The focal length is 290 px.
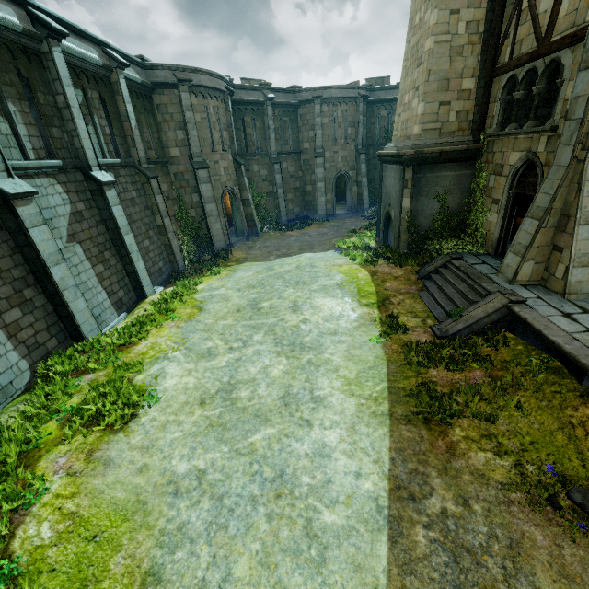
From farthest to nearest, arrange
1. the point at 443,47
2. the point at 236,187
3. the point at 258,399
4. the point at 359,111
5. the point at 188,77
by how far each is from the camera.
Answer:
the point at 359,111, the point at 236,187, the point at 188,77, the point at 443,47, the point at 258,399

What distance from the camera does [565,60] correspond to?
8086mm

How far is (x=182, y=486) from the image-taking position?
5461mm

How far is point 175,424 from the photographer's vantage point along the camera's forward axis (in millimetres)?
6672

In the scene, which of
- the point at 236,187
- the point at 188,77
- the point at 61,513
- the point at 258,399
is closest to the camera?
the point at 61,513

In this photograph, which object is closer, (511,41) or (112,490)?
(112,490)

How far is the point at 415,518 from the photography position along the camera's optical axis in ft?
15.7

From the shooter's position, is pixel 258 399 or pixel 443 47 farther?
pixel 443 47

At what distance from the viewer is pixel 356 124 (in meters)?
25.9

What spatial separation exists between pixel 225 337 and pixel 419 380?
582 centimetres

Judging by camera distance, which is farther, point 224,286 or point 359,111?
point 359,111

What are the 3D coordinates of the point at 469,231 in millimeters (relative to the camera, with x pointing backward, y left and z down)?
(-13078, -7786, -2800)

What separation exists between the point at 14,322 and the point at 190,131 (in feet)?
45.6

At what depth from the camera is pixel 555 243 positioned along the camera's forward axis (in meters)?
8.55

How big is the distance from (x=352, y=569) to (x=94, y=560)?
383cm

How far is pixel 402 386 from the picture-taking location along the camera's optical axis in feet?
24.0

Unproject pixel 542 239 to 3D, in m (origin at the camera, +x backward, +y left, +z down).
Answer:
(-8.66, -7.30, -1.61)

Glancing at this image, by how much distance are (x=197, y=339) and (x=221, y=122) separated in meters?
15.9

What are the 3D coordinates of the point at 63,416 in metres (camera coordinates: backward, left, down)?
(-6.77, 5.30, 2.80)

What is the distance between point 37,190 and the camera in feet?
29.5

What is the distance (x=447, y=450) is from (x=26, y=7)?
16298 millimetres

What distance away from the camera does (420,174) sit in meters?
12.8

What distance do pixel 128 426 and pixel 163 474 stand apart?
1537 mm
